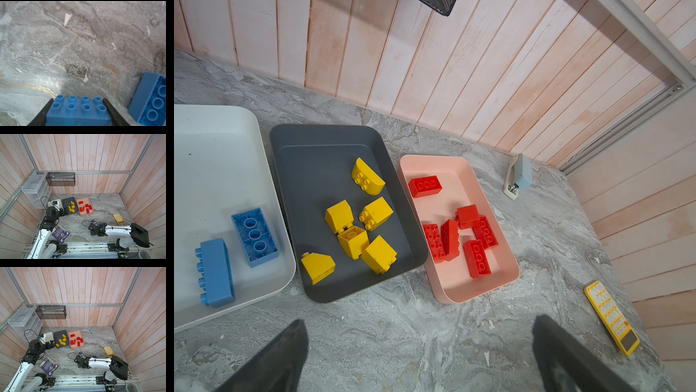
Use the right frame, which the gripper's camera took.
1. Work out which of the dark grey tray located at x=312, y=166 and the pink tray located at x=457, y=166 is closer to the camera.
the dark grey tray
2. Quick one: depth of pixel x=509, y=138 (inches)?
29.8 inches
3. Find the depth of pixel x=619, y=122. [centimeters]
78.6 centimeters
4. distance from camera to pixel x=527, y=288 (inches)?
19.4 inches
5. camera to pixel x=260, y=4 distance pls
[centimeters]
37.6 centimeters
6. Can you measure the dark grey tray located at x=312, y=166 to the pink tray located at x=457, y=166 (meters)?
0.311 meters
